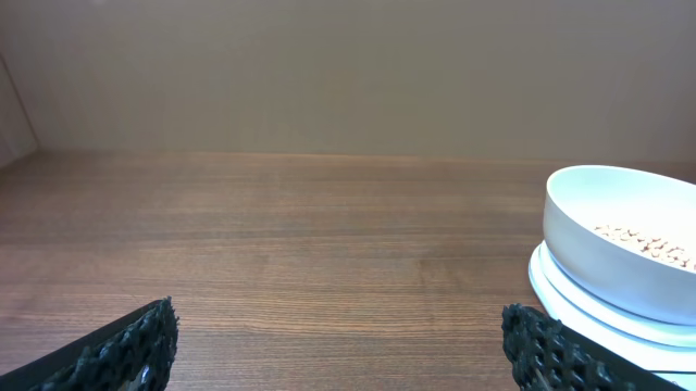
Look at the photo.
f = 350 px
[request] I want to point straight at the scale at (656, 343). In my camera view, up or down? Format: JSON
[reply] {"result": "down"}
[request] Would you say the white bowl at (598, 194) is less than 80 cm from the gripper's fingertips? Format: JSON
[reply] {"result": true}
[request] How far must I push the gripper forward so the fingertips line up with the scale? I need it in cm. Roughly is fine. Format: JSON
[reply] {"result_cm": 12}
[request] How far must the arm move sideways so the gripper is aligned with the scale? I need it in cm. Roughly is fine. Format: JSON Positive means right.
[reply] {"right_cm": 23}
